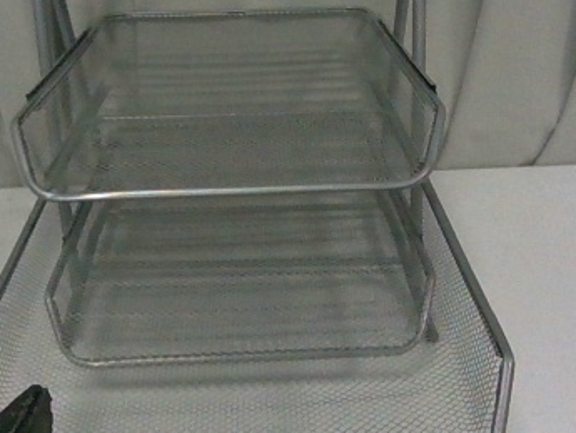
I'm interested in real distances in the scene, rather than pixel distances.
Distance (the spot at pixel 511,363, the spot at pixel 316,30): 17.8 inches
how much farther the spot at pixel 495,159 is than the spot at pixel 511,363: 18.2 inches
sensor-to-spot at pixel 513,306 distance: 22.2 inches
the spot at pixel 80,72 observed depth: 22.1 inches
